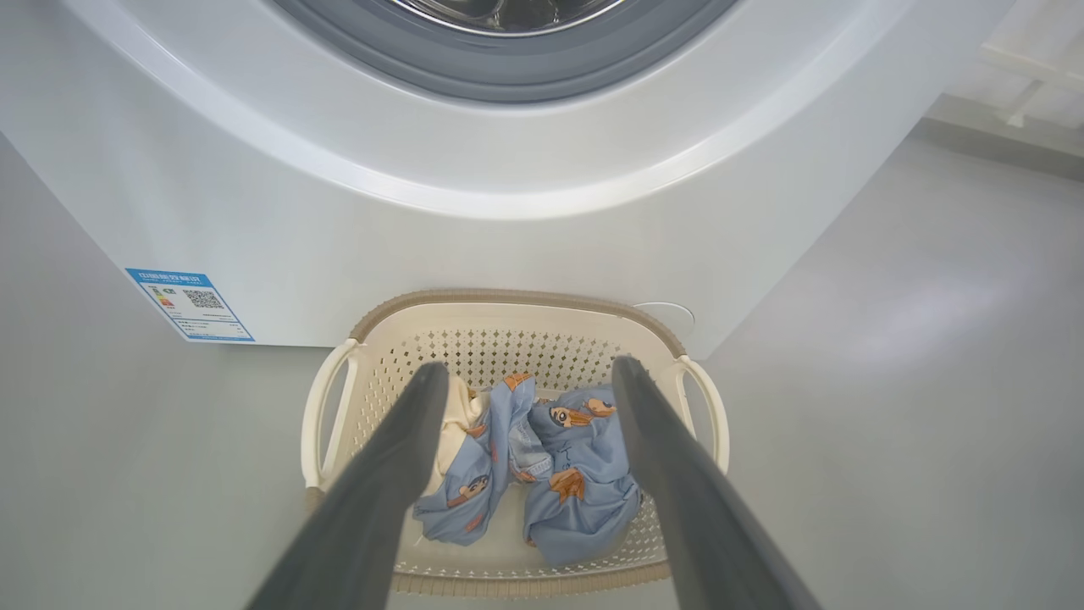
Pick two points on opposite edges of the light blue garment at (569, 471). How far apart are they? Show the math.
Real size ≈ 13.9 cm
Edges: (551, 402), (593, 558)
Apparent size = √((593 - 551)² + (558 - 402)²) = 162 px
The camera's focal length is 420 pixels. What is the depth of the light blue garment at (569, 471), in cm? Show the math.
Depth = focal length × real size / apparent size = 420 × 13.9 / 162 = 36.0 cm
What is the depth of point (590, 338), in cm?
42.4
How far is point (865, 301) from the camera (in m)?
0.688
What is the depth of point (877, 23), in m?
0.227
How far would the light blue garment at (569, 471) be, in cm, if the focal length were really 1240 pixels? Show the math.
Depth = focal length × real size / apparent size = 1240 × 13.9 / 162 = 106.4 cm
